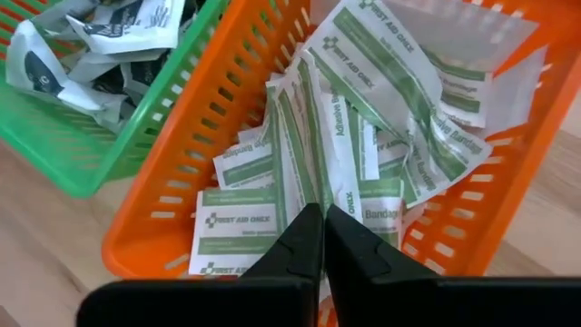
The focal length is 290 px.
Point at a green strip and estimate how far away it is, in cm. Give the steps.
Location: (216, 198)
Opposite edges: (202, 198), (273, 196)
Span in pixels = sqrt((273 - 202)**2 + (198 - 196)**2) = 71 px
True span ~ 3.1 cm
Depth = focal length * true span / span in pixels = 290 * 3.1 / 71 = 12.7 cm
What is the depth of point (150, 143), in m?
0.119
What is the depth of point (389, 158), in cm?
11.5
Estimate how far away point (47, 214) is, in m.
0.176
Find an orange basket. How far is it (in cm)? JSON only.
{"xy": [458, 231], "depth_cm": 9.7}
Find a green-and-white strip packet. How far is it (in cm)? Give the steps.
Location: (374, 64)
Opposite edges: (363, 115), (434, 68)
Span in pixels = sqrt((434 - 363)**2 + (115 - 68)**2) = 85 px
True span ~ 3.3 cm
Depth = focal length * true span / span in pixels = 290 * 3.3 / 85 = 11.3 cm
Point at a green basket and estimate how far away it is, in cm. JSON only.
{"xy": [85, 157], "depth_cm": 12.6}
